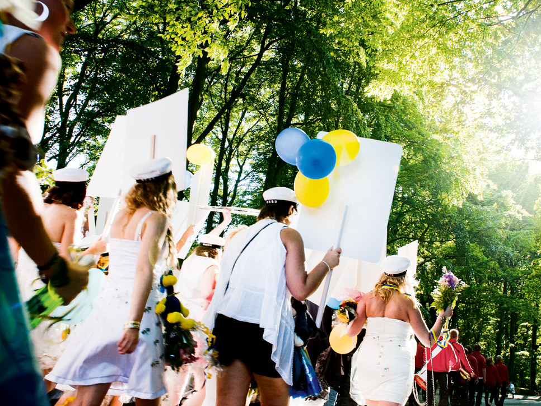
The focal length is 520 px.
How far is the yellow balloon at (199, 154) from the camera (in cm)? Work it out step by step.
Edges: (186, 154), (215, 154)
Actual span ~ 40.3 cm
Span in the image = 215 - 186 = 29 px
Distance from the camera = focal length * actual span / span in the image = 520 * 40.3 / 29 = 722.6 cm
